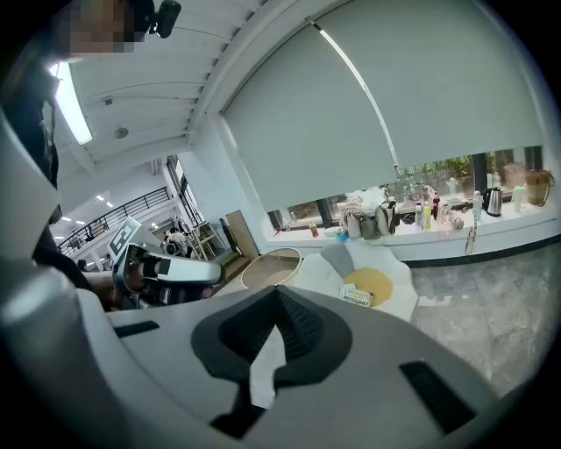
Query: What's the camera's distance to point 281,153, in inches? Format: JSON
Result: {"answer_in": 56.1}
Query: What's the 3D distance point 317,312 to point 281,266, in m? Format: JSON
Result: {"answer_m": 1.487}
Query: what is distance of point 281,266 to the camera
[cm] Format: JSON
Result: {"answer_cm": 148.3}
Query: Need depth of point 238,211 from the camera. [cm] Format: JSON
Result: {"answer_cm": 214.8}
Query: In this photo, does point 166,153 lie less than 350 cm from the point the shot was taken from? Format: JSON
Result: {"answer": true}
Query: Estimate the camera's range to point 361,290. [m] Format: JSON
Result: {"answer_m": 0.781}
